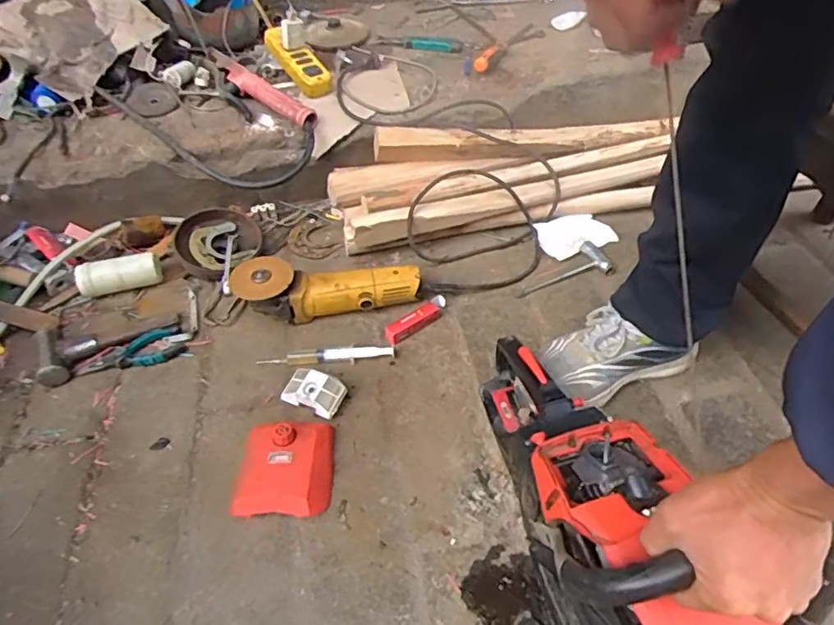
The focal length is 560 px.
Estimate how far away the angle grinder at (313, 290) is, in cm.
85.6
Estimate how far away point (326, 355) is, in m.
0.796
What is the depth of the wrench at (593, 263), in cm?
90.4
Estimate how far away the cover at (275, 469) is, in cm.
67.1
